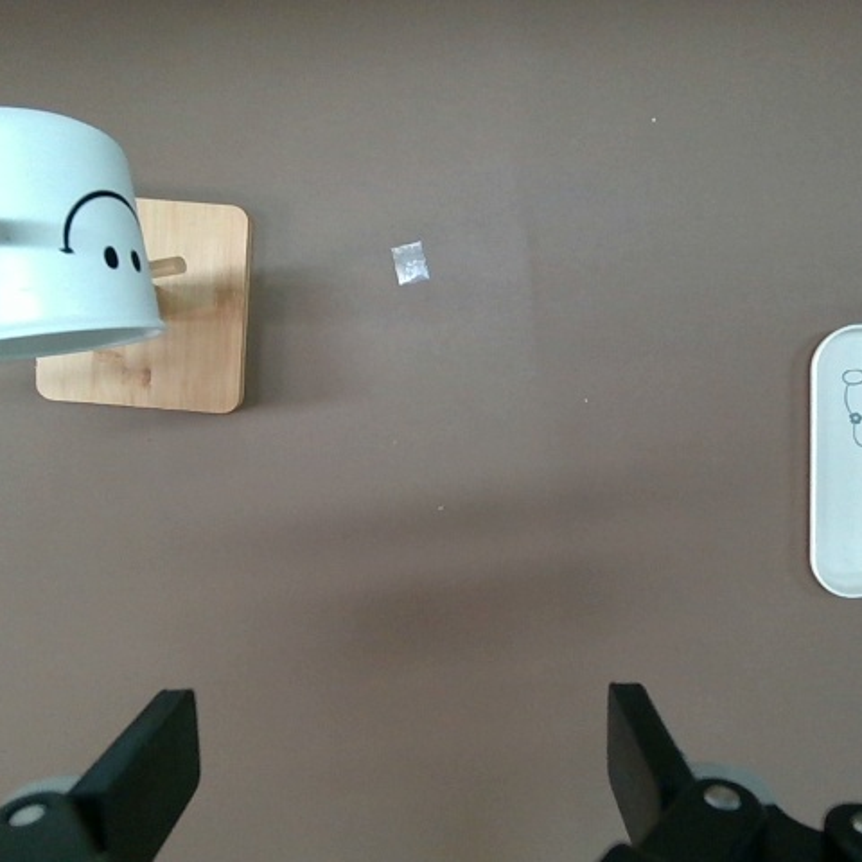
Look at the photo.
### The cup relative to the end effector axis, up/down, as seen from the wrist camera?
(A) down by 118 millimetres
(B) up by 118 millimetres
(B) up by 118 millimetres

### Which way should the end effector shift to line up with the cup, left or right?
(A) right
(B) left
(B) left

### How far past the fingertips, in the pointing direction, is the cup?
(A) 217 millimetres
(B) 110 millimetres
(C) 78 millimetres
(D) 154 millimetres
(B) 110 millimetres

